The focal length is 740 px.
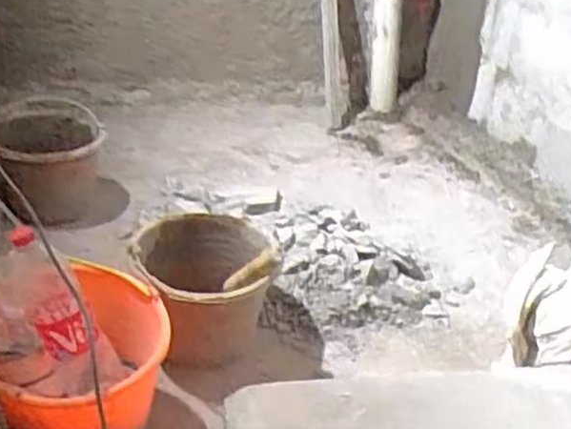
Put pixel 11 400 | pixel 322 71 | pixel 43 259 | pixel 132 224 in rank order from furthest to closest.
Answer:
pixel 322 71, pixel 132 224, pixel 43 259, pixel 11 400

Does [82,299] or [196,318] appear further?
[196,318]

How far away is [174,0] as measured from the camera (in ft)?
6.918

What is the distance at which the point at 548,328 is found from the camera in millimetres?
1123

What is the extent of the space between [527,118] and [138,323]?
1.232 metres

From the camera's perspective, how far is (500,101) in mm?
2049

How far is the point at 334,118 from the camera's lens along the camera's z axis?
98.36 inches

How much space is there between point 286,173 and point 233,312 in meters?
0.750

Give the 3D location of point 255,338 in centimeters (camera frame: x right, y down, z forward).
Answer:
(-5.5, 23.3, 137.9)

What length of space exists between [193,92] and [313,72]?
1.327 ft

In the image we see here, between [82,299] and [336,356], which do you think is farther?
[336,356]

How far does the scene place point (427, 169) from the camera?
218.0 centimetres

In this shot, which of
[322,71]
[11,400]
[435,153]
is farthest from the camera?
[322,71]

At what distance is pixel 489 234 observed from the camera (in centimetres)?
195.0

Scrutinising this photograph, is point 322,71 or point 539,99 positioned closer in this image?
point 539,99

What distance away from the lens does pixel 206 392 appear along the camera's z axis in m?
1.307

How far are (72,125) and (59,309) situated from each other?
859mm

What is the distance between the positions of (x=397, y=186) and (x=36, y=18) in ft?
3.831

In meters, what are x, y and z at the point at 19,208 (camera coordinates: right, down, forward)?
(-0.490, -0.009, 1.399)

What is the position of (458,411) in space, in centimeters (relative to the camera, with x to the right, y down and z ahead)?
(19.9, 22.7, 83.4)

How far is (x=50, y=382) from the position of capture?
107.0 cm

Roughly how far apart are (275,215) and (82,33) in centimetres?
95.0

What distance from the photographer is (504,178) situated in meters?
2.043
